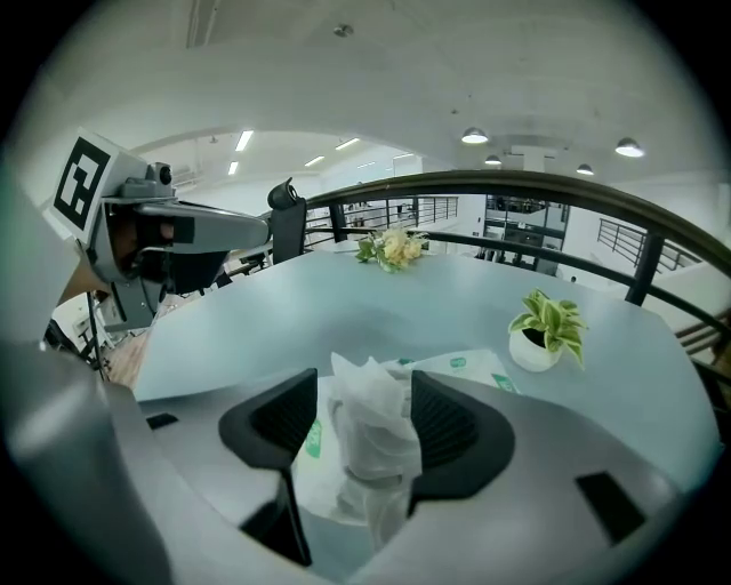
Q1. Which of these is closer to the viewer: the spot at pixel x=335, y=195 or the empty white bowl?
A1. not in the image

